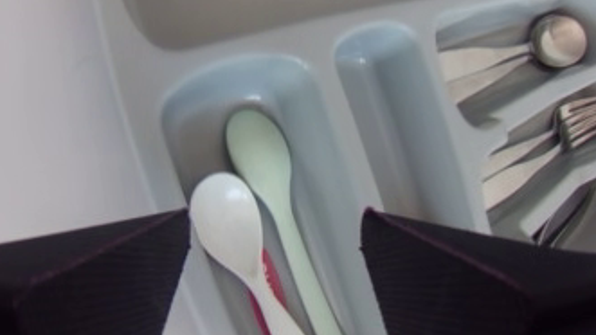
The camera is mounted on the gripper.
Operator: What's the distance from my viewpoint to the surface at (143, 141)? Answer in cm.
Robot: The camera is 12.5 cm from the surface at (143, 141).
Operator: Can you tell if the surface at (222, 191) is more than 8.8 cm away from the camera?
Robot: Yes
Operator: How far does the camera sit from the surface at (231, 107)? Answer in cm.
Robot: The depth is 16.4 cm.
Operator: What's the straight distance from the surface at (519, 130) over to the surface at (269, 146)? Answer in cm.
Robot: Just about 17.3 cm.
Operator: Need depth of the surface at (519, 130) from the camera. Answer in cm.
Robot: 23.9 cm or so.
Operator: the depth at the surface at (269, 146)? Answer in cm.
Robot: Depth: 16.3 cm.
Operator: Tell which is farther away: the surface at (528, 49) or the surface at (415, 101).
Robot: The surface at (528, 49) is further.
